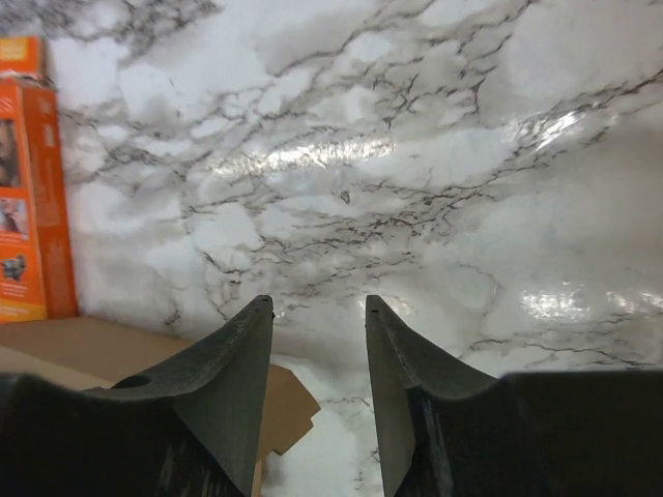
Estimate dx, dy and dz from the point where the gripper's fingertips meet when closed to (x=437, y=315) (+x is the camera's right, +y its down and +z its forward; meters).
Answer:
(0.059, 0.014, 0.060)

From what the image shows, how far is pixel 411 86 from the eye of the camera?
19.1cm

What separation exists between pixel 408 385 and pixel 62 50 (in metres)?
0.29

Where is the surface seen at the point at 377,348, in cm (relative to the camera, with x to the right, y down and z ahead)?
(1.1, 2.5, 10.4)

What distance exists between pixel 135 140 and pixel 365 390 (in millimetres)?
199

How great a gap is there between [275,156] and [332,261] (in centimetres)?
6.4

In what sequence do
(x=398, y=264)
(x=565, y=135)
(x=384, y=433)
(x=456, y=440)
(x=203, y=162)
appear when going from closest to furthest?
1. (x=456, y=440)
2. (x=384, y=433)
3. (x=565, y=135)
4. (x=398, y=264)
5. (x=203, y=162)

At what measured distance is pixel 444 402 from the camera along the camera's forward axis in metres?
0.04

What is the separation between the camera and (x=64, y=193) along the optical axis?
262 mm

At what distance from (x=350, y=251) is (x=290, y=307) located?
49 millimetres

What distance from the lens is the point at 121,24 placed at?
228mm

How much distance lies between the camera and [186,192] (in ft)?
0.78

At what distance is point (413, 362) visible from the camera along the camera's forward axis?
8.4 cm

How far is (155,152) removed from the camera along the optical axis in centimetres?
23.8

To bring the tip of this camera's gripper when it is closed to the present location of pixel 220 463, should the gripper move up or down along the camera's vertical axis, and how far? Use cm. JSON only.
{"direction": "down", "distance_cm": 2.3}

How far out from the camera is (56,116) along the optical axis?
252 mm

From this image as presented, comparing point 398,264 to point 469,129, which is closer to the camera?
point 469,129

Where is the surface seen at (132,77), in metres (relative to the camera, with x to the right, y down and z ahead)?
(-0.117, -0.100, 0.233)

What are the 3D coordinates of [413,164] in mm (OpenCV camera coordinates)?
(39, -42, 198)

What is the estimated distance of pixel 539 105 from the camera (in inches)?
7.00

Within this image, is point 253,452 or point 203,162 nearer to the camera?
point 253,452

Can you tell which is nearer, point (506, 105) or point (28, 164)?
point (506, 105)

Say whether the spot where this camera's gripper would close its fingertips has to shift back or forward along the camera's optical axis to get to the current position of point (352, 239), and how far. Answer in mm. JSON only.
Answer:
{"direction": "forward", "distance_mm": 65}

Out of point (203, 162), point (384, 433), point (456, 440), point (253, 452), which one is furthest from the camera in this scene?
point (203, 162)

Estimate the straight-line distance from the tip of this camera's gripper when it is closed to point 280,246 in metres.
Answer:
0.08

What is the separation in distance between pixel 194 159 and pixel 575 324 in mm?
216

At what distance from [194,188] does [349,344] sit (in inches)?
4.95
